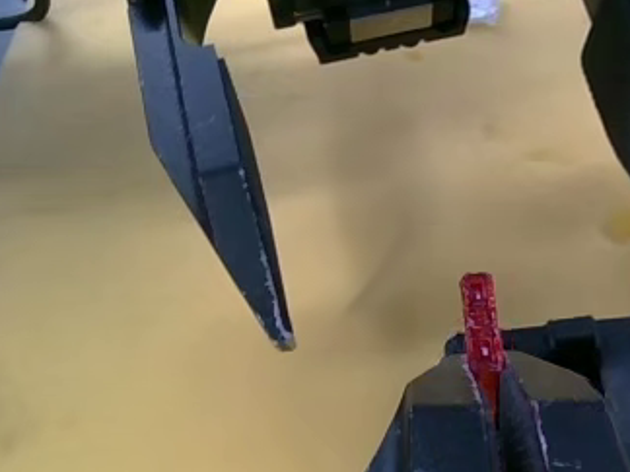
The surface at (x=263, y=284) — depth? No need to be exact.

Around 13 centimeters

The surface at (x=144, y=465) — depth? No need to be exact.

Around 16 centimeters

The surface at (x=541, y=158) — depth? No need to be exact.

Around 20 centimeters

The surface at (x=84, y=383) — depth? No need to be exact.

Around 18 centimeters

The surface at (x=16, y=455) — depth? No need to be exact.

Around 17 centimeters

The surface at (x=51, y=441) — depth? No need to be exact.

Around 17 centimeters

